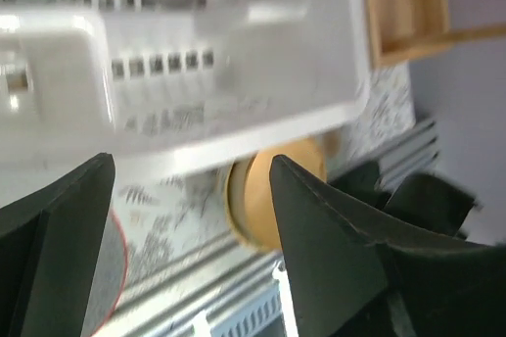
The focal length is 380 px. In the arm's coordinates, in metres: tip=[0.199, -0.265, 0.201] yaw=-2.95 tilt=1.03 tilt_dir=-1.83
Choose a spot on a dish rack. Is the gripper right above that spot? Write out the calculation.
Dish rack: at (18, 87)
Going straight down, the gripper lands at: (134, 150)
Gap right in the picture ≈ -0.026 m
Gap up in the picture ≈ 0.039 m
Picture right, in the arm's axes = (cos(yaw), sin(yaw)) = (cos(-2.95), sin(-2.95)) = (-0.982, -0.190)
Picture up, in the arm's axes = (-sin(yaw), cos(yaw)) = (0.190, -0.982)
Move = gap right × picture right + gap up × picture up = -0.026 × (-0.982, -0.190) + 0.039 × (0.190, -0.982) = (0.033, -0.033) m
Target = tip + move = (0.199, -0.265) + (0.033, -0.033) = (0.232, -0.298) m
Length of the move = √(0.033² + (-0.033)²) = 0.047 m
Lined up (within 0.02 m)? 0.047 ≥ 0.02, so no
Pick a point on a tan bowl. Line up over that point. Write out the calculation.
Tan bowl: at (251, 215)
Going straight down, the gripper lands at: (134, 150)
Gap right in the picture ≈ 0.151 m
Gap up in the picture ≈ -0.069 m
Picture right, in the arm's axes = (cos(yaw), sin(yaw)) = (cos(-2.95), sin(-2.95)) = (-0.982, -0.190)
Picture up, in the arm's axes = (-sin(yaw), cos(yaw)) = (0.190, -0.982)
Move = gap right × picture right + gap up × picture up = 0.151 × (-0.982, -0.190) + (-0.069) × (0.190, -0.982) = (-0.161, 0.039) m
Target = tip + move = (0.199, -0.265) + (-0.161, 0.039) = (0.038, -0.226) m
Length of the move = √((-0.161)² + 0.039²) = 0.166 m
Lined up before the move (within 0.02 m)? 0.166 ≥ 0.02, so no
